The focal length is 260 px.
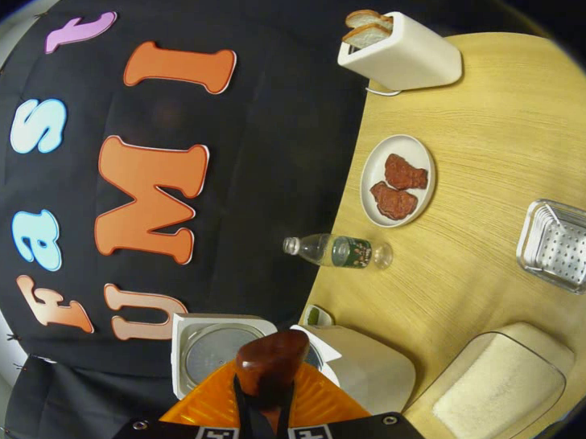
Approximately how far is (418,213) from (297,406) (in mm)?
430

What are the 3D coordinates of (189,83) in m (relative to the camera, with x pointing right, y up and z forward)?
(-0.254, 0.417, 0.551)

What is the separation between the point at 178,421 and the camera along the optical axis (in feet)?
0.185

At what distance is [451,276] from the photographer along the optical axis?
0.352 m

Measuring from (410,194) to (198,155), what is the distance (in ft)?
1.683

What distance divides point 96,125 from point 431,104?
796 mm

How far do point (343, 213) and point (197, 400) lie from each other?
67.6cm

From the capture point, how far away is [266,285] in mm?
821

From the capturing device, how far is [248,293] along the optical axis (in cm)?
81.0

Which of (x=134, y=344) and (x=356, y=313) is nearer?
(x=356, y=313)

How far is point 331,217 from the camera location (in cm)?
80.5

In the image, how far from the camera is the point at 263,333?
49.5 cm

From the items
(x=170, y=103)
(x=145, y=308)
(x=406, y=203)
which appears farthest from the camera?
(x=145, y=308)

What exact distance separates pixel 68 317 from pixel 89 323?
0.329 feet

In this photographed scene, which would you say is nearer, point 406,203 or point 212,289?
point 406,203

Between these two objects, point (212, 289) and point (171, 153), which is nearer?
point (171, 153)

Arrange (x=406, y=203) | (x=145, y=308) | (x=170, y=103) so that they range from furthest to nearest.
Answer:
(x=145, y=308), (x=170, y=103), (x=406, y=203)

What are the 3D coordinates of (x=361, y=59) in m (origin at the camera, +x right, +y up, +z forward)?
(0.130, 0.325, 0.362)

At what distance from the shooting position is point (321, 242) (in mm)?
441

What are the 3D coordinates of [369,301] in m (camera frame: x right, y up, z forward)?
(0.178, -0.206, 0.539)

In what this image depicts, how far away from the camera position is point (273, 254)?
0.788 meters

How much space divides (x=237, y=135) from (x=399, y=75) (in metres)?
0.437

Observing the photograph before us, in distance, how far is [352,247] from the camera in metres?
0.454
